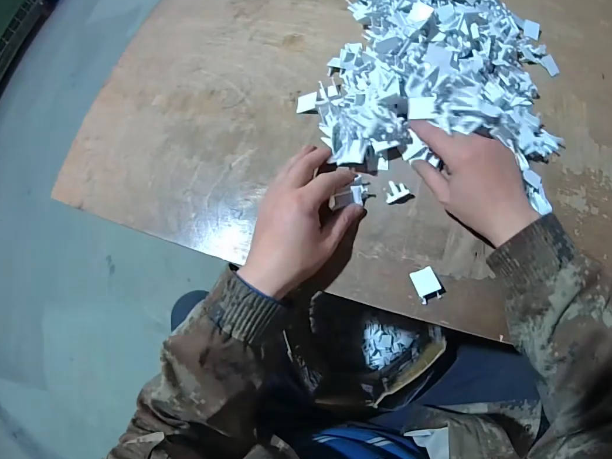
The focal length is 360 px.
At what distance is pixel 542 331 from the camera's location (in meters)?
0.264

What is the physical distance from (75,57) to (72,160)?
1862mm

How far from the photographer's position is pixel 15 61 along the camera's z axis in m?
1.908

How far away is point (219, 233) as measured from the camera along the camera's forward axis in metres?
0.417

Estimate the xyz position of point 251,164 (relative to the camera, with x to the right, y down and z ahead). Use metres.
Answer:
(-0.067, -0.080, 0.436)

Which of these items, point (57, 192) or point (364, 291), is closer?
point (364, 291)

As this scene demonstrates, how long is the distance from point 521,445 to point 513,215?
0.354 meters

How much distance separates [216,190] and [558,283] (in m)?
0.386

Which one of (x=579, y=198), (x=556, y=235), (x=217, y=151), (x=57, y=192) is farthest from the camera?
(x=57, y=192)

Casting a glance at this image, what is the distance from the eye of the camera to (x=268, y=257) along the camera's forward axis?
0.345m

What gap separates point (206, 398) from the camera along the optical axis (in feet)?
1.058

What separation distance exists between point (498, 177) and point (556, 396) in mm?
224

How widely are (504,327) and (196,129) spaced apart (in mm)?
453

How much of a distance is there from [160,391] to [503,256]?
1.169ft

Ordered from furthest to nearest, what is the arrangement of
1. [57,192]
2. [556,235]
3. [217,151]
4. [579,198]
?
[57,192]
[217,151]
[579,198]
[556,235]

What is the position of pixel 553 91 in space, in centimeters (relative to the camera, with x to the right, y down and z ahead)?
(33.1, -19.7, 38.1)

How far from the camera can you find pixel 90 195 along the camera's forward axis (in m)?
0.484

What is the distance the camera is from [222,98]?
1.556 feet

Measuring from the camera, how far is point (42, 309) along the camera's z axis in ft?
4.152

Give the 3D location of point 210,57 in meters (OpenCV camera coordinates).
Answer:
(-0.152, -0.270, 0.505)

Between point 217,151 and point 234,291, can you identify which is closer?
point 234,291

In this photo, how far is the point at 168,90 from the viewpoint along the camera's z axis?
506 millimetres

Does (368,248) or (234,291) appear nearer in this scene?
(234,291)
